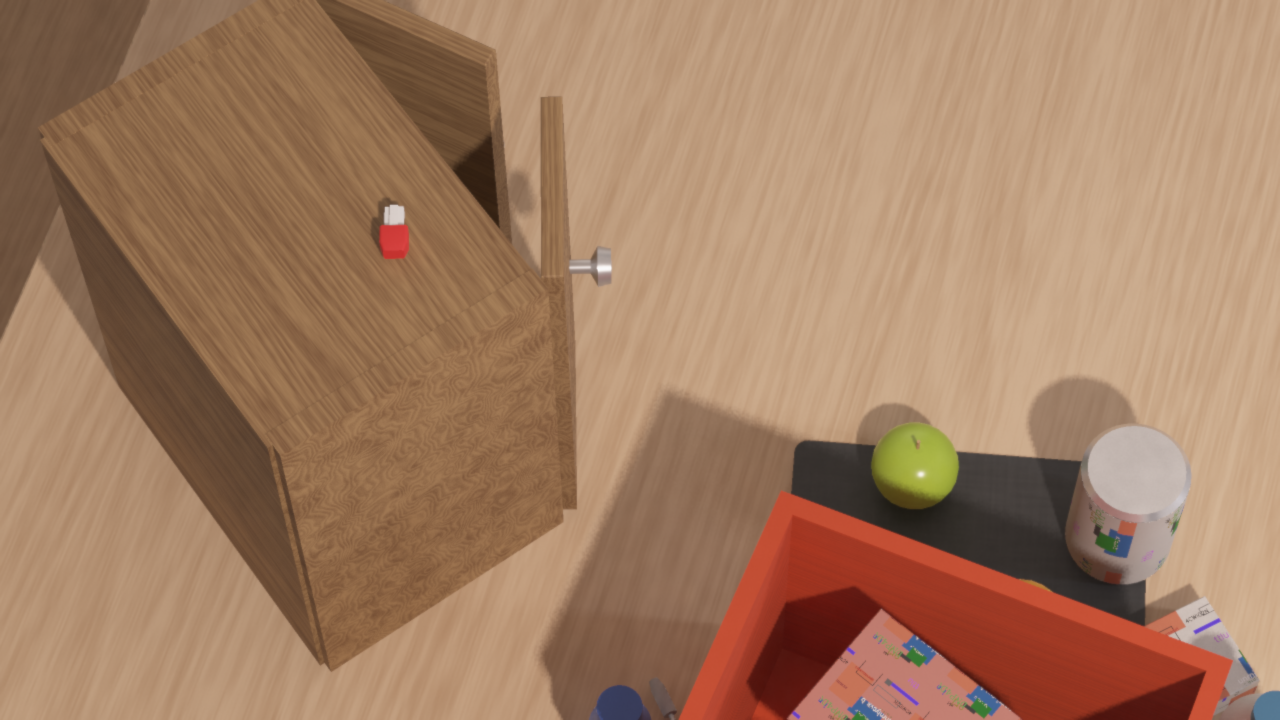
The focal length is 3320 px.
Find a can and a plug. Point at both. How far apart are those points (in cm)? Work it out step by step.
Can: pixel (1127, 503), depth ≈ 221.5 cm
Plug: pixel (394, 234), depth ≈ 203.9 cm
Gap across the image ≈ 50.7 cm
Depth gap = 221.5 − 203.9 = 17.6 cm
Distance = √(gap across the image² + depth gap²) = √(50.7² + 17.6²) = 53.7 cm
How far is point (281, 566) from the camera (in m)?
2.19
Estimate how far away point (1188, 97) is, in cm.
249.6
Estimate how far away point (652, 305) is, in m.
2.42
